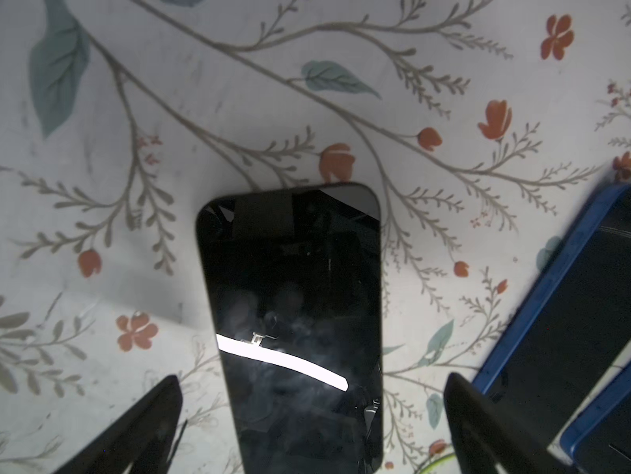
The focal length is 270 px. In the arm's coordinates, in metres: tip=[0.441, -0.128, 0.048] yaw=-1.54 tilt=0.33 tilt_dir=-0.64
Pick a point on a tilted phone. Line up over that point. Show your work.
Tilted phone: pixel (292, 308)
Spot straight below the gripper: (299, 346)
Error right in the picture ≈ -0.002 m
Error up in the picture ≈ 0.018 m
Picture right, in the arm's axes = (cos(yaw), sin(yaw)) = (cos(-1.54), sin(-1.54)) = (0.031, -1.000)
Picture up, in the arm's axes = (-sin(yaw), cos(yaw)) = (1.000, 0.031)
Move = error right × picture right + error up × picture up = -0.002 × (0.031, -1.000) + 0.018 × (1.000, 0.031) = (0.018, 0.003) m
New position = tip + move = (0.441, -0.128) + (0.018, 0.003) = (0.459, -0.125) m
Length of the move = √(0.018² + 0.003²) = 0.018 m
Lined up before moving (within 0.02 m)? 0.018 < 0.02, so yes
